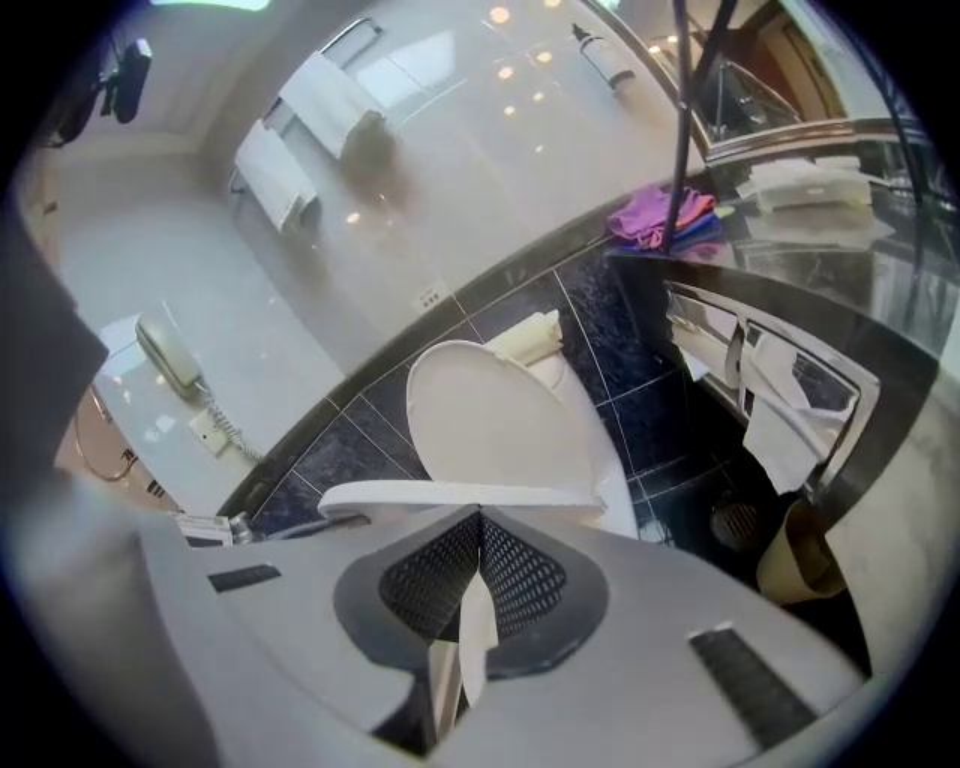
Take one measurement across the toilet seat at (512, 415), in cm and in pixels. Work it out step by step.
Actual size ≈ 32.6 cm
Edges: (407, 407), (574, 420)
Size in the image = √((574 − 407)² + (420 − 407)²) = 168 px
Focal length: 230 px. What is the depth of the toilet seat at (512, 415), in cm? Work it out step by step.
Distance = focal length × actual size ÷ size in the image = 230 × 32.6 ÷ 168 = 44.6 cm
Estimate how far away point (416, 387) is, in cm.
43.5
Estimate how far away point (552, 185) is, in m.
0.353
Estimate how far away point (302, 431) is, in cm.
49.6
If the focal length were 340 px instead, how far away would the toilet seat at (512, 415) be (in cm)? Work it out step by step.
Distance = focal length × actual size ÷ size in the image = 340 × 32.6 ÷ 168 = 66.0 cm
